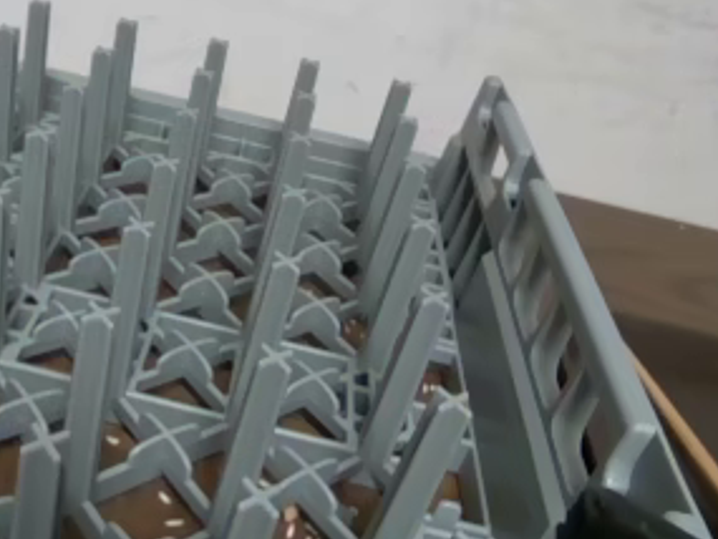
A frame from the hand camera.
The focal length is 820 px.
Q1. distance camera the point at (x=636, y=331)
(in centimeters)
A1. 50.1

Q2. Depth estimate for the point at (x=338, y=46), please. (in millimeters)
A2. 595

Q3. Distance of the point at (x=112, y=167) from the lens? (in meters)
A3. 0.465

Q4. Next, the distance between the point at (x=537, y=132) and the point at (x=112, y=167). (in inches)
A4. 12.8

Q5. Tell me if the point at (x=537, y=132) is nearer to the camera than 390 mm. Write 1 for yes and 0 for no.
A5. 0

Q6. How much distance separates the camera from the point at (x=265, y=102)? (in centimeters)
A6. 61.3

